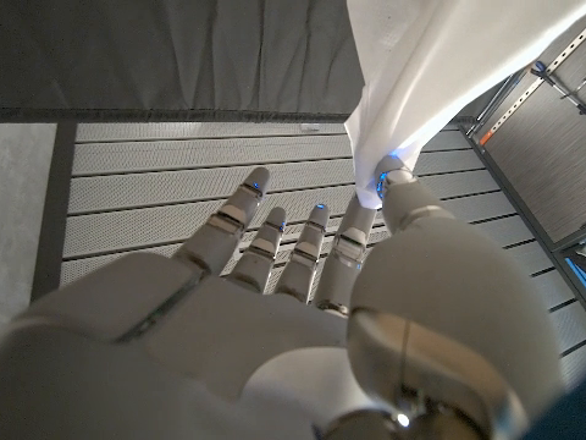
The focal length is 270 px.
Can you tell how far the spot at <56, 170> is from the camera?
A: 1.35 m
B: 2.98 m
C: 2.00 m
A
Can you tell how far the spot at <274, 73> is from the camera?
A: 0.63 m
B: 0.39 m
A
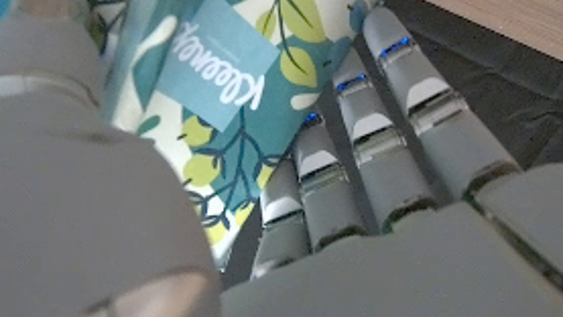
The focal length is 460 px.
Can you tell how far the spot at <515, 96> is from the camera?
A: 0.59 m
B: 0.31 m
A
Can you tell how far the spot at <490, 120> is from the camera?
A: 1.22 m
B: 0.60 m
B
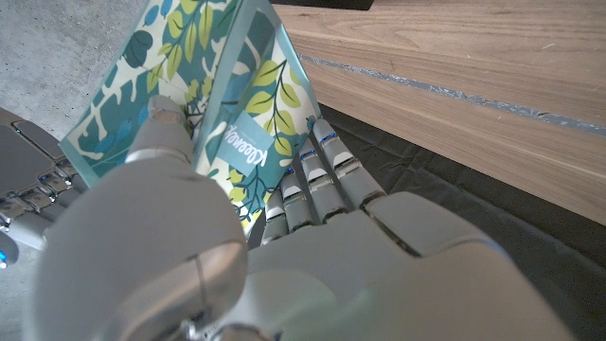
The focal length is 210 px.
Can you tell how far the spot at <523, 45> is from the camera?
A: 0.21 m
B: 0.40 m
A
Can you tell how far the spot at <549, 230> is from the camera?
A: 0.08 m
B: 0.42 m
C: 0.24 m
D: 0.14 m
B
